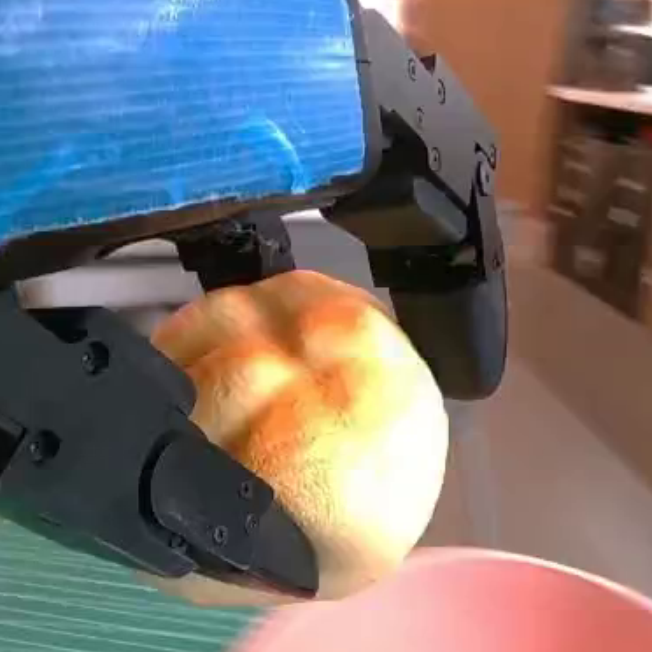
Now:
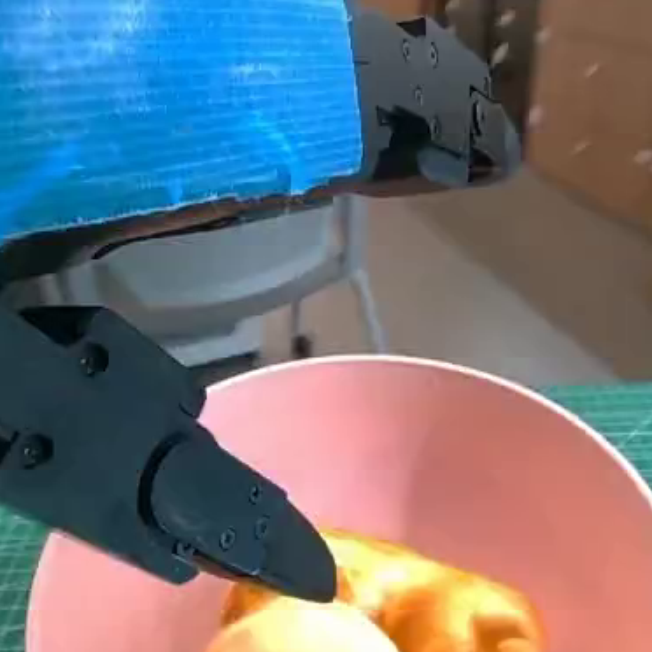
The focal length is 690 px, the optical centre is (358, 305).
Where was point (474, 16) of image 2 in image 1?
[596, 179]
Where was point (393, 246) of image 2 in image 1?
[498, 395]
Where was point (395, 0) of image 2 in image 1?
[519, 157]
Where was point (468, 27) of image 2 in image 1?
[590, 188]
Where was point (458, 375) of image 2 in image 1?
[607, 593]
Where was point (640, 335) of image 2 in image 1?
out of view
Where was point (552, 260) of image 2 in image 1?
out of view
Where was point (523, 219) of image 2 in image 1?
[635, 383]
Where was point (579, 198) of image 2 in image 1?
out of view
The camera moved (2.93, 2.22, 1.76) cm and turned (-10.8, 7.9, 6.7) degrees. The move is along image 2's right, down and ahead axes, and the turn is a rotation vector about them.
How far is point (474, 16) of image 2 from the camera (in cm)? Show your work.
In image 1: (596, 179)
Lens distortion: small
Without the rotation = (596, 179) rotated by (10.8, -7.9, -6.7) degrees = (480, 23)
Disparity in y = 23 − 16 = 7 px, too small to triangulate
Depth ≈ 263.8 cm
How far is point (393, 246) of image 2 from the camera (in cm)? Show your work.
In image 1: (498, 395)
Lens distortion: small
Without the rotation = (498, 395) rotated by (10.8, -7.9, -6.7) degrees = (402, 253)
Disparity in x = 402 − 393 = 9 px, too small to triangulate
Depth ≈ 209.8 cm
